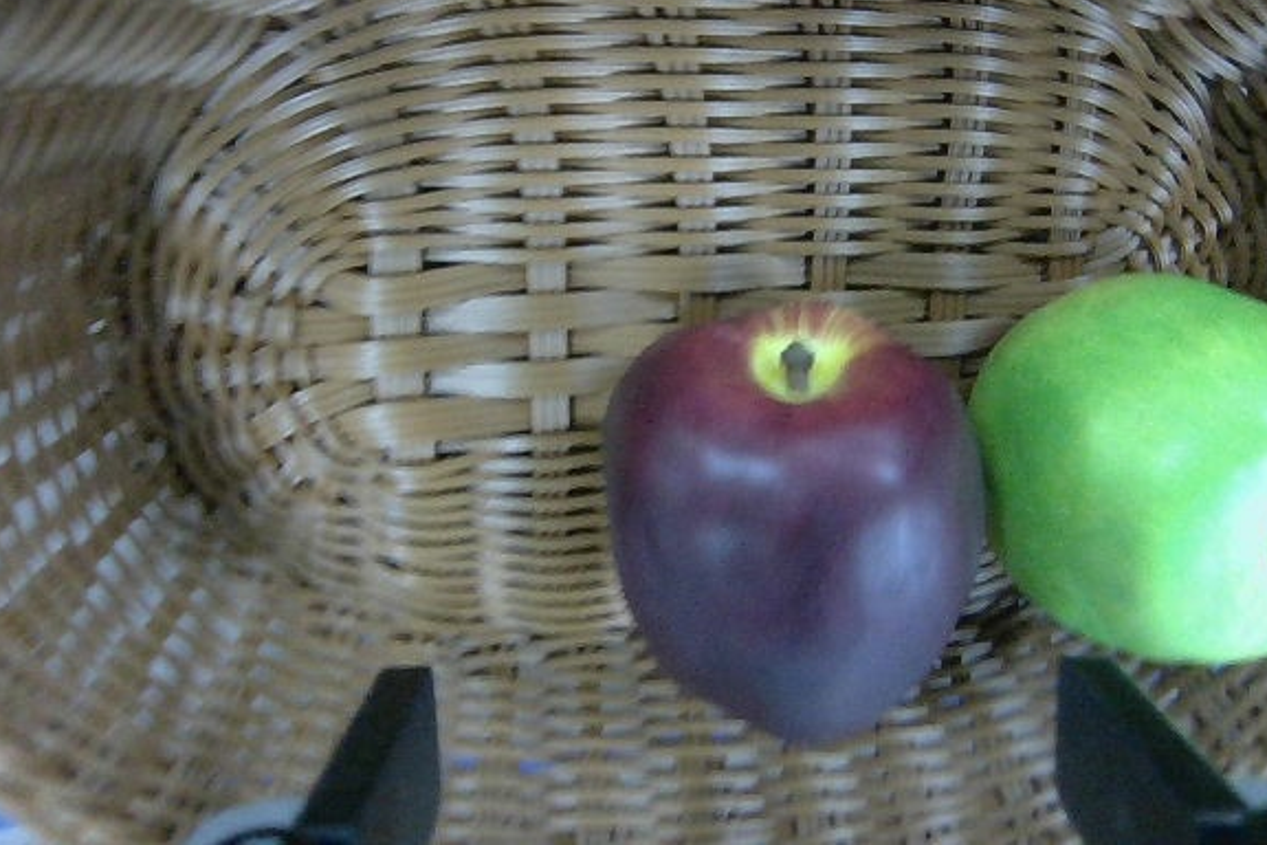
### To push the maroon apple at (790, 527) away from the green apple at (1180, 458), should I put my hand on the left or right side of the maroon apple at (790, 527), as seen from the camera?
Right.

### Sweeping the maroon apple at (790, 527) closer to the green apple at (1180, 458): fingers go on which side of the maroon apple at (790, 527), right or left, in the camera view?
Left.

